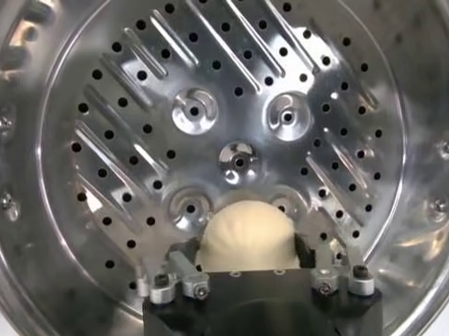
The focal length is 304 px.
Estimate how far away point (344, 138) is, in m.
0.242
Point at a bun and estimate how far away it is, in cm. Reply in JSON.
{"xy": [247, 238], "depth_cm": 22.3}
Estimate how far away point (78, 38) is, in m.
0.195
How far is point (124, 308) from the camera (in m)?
0.224
